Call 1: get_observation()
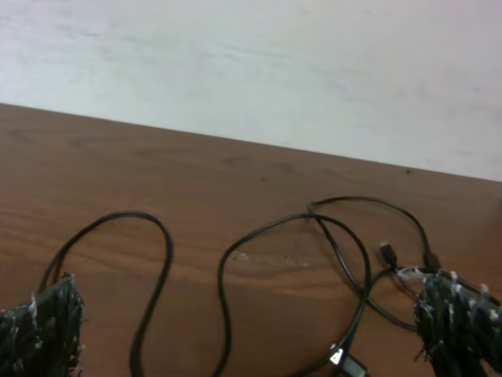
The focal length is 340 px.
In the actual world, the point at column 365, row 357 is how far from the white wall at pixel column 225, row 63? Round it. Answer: 45 centimeters
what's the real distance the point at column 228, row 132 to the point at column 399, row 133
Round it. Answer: 30 centimeters
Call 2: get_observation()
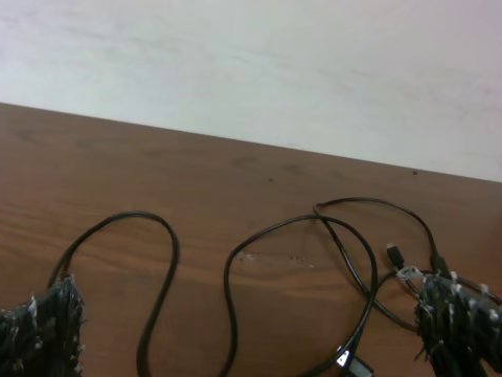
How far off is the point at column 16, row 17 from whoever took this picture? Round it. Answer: 50 centimeters
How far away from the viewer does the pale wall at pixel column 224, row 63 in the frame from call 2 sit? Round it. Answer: 54 centimeters
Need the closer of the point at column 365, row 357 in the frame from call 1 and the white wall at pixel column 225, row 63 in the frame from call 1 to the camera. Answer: The point at column 365, row 357 in the frame from call 1
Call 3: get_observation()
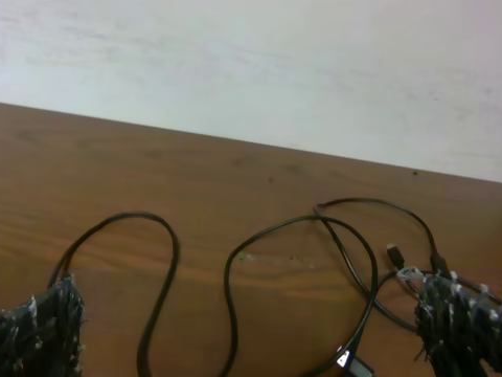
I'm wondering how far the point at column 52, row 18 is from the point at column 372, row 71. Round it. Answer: 50 centimeters
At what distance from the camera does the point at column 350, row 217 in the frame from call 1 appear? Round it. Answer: 46 centimeters
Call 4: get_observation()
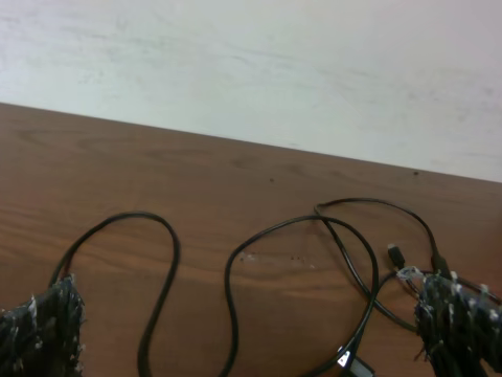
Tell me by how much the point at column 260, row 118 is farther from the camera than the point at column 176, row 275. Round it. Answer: 27 centimeters
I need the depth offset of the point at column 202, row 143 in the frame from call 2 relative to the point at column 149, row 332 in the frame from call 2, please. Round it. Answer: 31 centimeters
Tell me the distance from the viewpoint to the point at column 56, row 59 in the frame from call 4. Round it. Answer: 54 centimeters
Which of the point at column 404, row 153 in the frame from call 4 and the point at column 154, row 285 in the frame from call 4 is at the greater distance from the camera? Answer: The point at column 404, row 153 in the frame from call 4
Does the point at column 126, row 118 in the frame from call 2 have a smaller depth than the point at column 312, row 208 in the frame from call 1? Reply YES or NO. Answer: NO
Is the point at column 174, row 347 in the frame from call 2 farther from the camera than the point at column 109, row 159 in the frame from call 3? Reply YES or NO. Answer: NO
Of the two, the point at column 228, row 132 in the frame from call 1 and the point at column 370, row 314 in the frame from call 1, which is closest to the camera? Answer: The point at column 370, row 314 in the frame from call 1
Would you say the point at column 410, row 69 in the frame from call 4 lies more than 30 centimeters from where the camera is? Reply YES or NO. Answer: YES
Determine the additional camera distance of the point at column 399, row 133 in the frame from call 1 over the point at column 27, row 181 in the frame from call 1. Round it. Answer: 20 centimeters
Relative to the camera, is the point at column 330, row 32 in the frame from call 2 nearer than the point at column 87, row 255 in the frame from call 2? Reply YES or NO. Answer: NO
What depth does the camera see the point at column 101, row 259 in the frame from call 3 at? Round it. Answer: 32 centimeters
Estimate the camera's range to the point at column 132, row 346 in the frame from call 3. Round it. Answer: 25 centimeters
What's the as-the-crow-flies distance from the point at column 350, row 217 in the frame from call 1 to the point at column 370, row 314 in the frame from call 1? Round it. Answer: 16 centimeters
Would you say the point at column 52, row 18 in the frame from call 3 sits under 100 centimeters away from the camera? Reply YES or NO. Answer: YES
